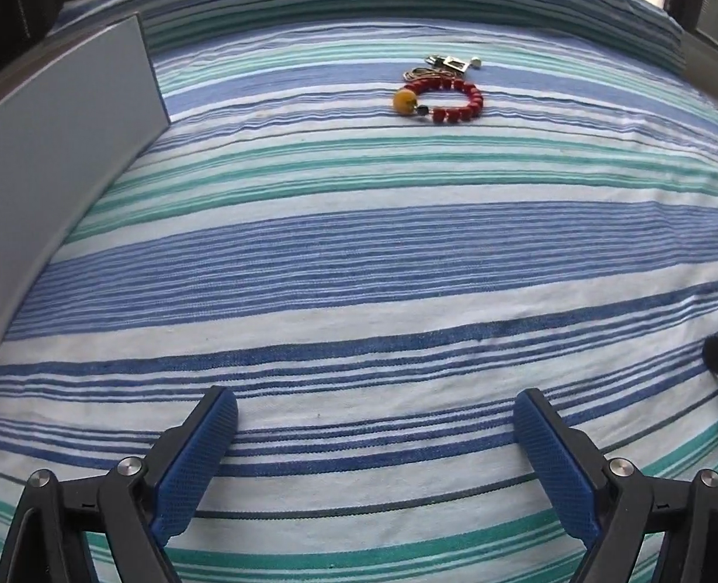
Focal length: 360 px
From the camera, how far is the spot at pixel (418, 281)? Give it in cm. Tell me briefly. Approximately 13.6 centimeters.
Tell me if the spot at pixel (338, 346) is beyond 5.5 centimeters from the camera. yes
dist the spot at pixel (418, 281) to the striped sheet at (376, 254)? Give it in cm. Tell me briefly. 2.0 centimeters or so.
Estimate how far from the lens the spot at pixel (479, 319) is. Give it in cm. Tell me briefly. 12.5 centimeters from the camera.
What's the straight distance from the spot at pixel (572, 301) over to the spot at pixel (283, 277)? Give it in cm. Tell me briefly. 11.7 centimeters
Tell me which of the spot at pixel (174, 389) and the striped sheet at (376, 254) sits nearer to the lens. Tell me briefly. It looks like the spot at pixel (174, 389) is nearer.
What is the depth value of the spot at pixel (391, 21)? Give it in cm. Tell me briefly. Somewhere near 34.8 centimeters.
The spot at pixel (338, 346) to the spot at pixel (174, 389), how far? Give it in cm. Tell me briefly. ~6.1 centimeters
